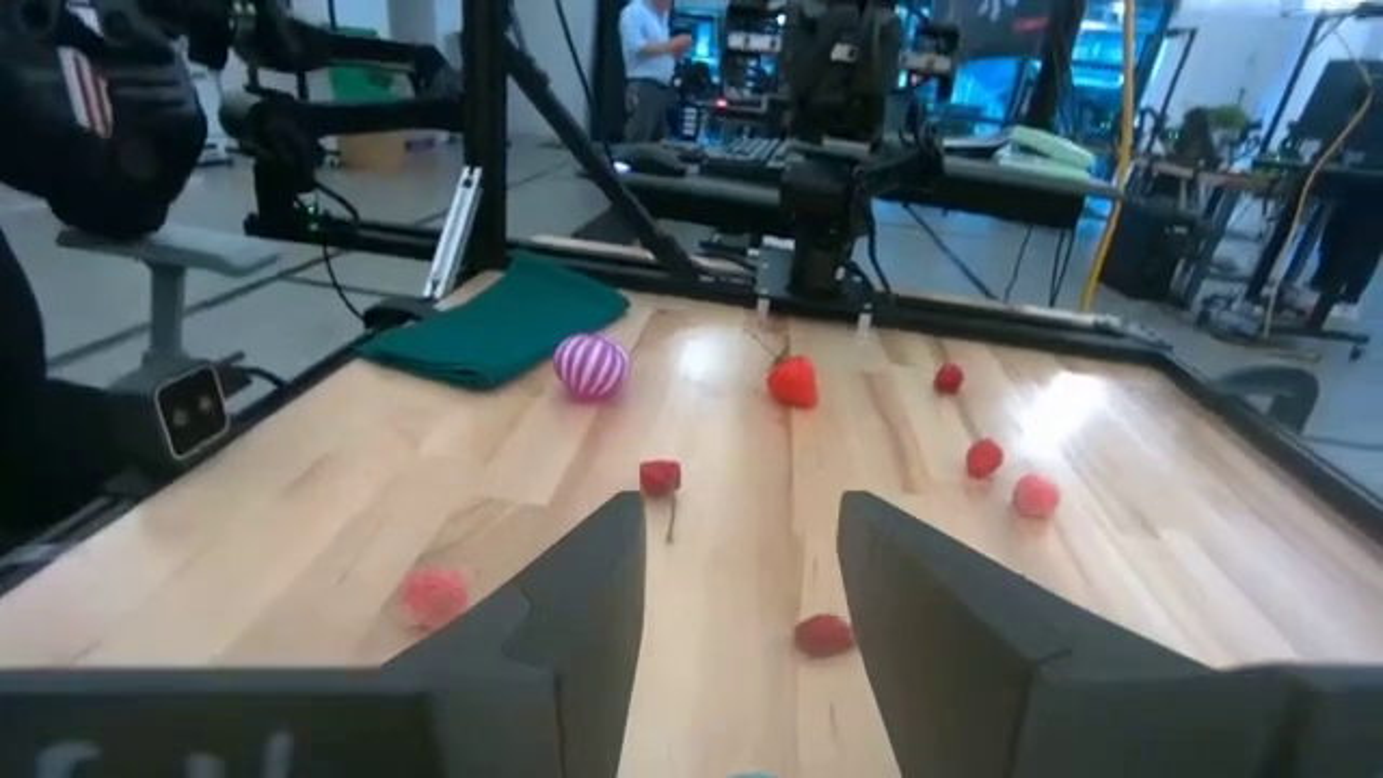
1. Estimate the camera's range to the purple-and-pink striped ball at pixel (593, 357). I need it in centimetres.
49.9
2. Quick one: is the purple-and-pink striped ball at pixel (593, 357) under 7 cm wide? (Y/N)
Y
